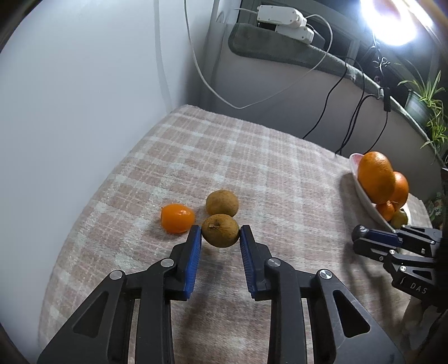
<question>How much is the width of the brown round fruit at column 220, row 229? Tell me briefly.</question>
<answer>Looks like 0.026 metres.</answer>
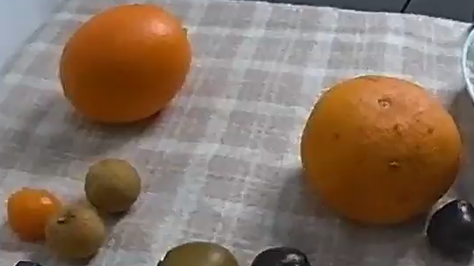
<question>How much is the width of the big orange at column 124, row 62? Tell me briefly.</question>
<answer>Looks like 0.074 metres.</answer>
